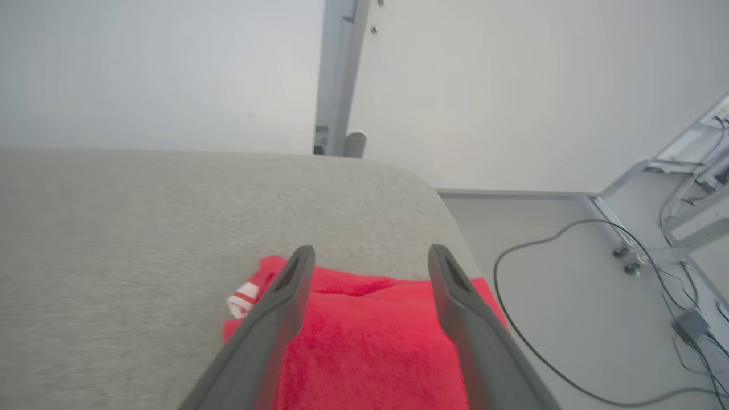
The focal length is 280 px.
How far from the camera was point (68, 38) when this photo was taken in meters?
0.321

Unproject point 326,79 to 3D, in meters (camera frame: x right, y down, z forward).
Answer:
(-0.072, -0.240, 0.535)

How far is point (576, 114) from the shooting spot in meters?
0.770

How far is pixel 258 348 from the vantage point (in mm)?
66

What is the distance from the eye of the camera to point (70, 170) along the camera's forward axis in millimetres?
262

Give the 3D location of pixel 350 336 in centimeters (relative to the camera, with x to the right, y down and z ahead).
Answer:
(-0.8, 8.4, 17.7)

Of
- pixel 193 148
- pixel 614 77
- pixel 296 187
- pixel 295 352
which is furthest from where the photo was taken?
pixel 614 77

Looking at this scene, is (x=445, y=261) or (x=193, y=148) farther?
(x=193, y=148)

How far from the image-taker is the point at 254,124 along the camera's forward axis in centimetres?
48.9

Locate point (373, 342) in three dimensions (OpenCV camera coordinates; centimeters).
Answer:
(0.6, 8.8, 17.8)

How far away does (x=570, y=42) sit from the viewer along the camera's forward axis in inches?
23.86

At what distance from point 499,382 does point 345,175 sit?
1.021 ft

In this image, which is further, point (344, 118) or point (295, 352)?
point (344, 118)

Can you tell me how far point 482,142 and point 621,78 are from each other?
37.4 centimetres

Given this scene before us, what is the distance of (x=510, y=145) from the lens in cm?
80.3

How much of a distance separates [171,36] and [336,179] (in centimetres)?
29.2

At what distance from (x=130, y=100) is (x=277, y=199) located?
1.007ft

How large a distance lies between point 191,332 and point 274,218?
11.8 cm

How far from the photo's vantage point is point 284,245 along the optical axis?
25.9 centimetres

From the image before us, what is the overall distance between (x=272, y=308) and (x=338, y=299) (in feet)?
0.419

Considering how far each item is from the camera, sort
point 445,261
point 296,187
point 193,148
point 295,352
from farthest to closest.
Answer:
point 193,148, point 296,187, point 295,352, point 445,261

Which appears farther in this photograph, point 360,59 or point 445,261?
point 360,59

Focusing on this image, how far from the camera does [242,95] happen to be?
445 millimetres
